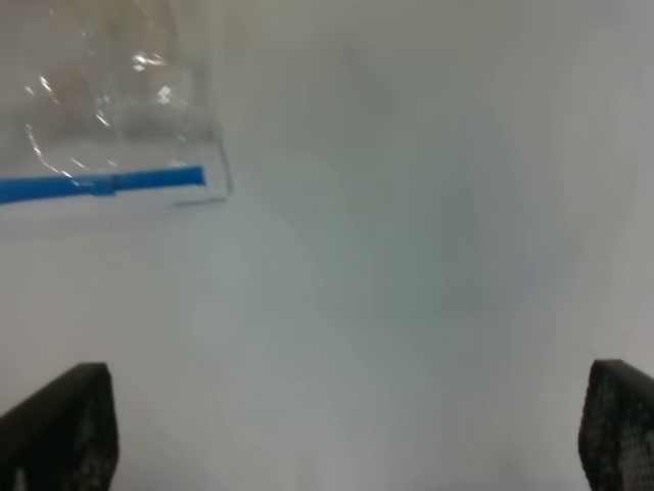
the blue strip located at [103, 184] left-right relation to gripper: left
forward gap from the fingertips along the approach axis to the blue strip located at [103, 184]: 221 millimetres
